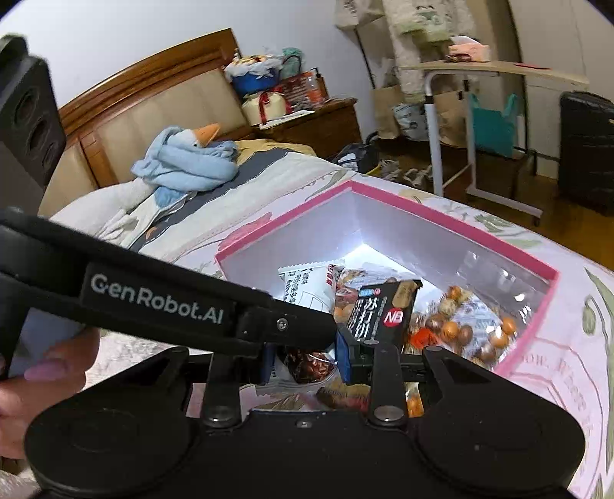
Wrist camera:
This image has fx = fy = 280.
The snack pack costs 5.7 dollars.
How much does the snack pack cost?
5.7 dollars
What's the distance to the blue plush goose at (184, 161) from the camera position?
830 mm
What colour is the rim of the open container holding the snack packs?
Pink
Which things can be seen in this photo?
A black gripper, an open container of snack packs, a bed, a plush toy, a rolling table, a dark suitcase and some bags.
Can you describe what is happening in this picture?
A hand-held black gripper is positioned over an open container of packaged snacks in a bedroom, with a bed and a rolling table in the background.
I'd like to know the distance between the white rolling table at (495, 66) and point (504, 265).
685 mm
